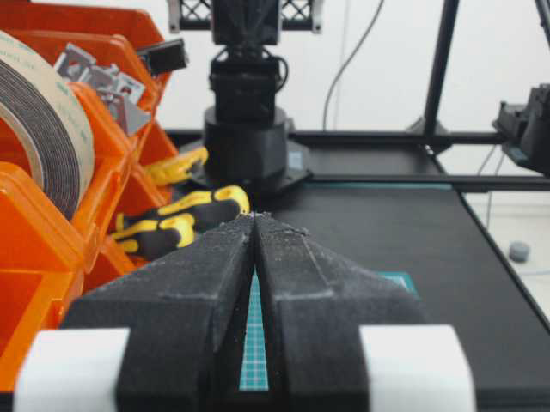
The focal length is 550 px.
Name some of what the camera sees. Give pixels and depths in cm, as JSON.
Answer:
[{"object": "rack", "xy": [51, 245], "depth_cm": 20.9}]

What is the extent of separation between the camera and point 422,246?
25.51 inches

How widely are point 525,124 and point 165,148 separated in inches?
23.42

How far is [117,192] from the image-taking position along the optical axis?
11.55 inches

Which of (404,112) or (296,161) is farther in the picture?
(404,112)

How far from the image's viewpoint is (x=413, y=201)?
741mm

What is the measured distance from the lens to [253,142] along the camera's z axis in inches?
28.37

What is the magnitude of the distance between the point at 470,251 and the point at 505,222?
4.536ft

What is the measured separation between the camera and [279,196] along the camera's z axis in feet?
2.44

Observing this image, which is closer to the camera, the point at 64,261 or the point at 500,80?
the point at 64,261

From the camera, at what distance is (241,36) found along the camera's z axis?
595 mm

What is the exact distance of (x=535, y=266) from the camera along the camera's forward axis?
1672mm

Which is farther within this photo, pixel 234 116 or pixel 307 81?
pixel 307 81

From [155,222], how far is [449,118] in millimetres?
1498

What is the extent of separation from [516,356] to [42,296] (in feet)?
1.46

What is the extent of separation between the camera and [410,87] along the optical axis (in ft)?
5.52

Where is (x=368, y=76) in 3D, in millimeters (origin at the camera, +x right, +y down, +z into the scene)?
(313, -382, 1656)

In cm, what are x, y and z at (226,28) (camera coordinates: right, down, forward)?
(-4.2, -18.8, 59.0)
